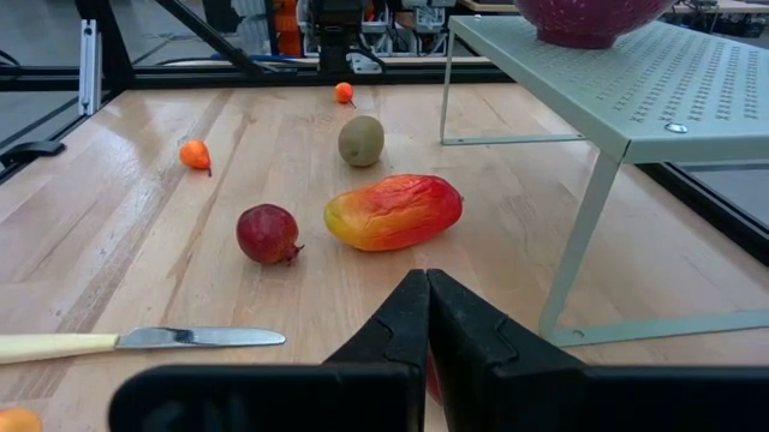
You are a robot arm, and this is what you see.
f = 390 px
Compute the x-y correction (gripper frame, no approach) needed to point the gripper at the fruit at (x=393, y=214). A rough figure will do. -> The gripper should go 1cm left and 5cm down.
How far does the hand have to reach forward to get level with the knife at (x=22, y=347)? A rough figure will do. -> The knife at (x=22, y=347) is 10cm ahead.
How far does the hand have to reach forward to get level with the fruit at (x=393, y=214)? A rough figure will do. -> The fruit at (x=393, y=214) is 20cm ahead.
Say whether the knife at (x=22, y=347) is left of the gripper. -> yes
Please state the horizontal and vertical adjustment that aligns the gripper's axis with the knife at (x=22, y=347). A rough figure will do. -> You'd move 25cm left and 11cm down.
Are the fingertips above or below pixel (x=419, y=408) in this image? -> In the image, the fingertips are above pixel (x=419, y=408).
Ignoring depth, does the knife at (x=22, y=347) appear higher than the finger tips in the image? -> No.
